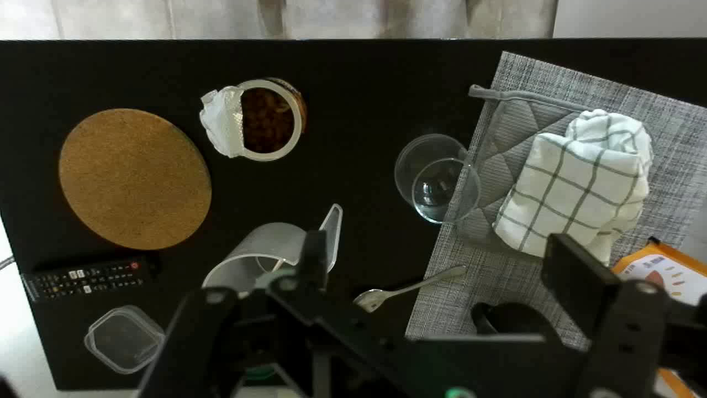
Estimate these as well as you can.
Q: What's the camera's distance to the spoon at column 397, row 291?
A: The depth is 56.9 centimetres.
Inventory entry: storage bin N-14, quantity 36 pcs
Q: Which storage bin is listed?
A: The listed storage bin is N-14.
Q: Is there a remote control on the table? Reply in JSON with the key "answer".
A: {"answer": "yes"}
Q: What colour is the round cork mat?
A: The round cork mat is brown.
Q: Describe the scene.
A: A black table holds a round cork mat, an opened container with brown contents, a remote control, a clear glass and a small clear plastic container. On the right, a folded checked cloth lies over a grey quilted item on a woven mat, with a spoon nearby. Dark robot parts cover much of the lower edge.
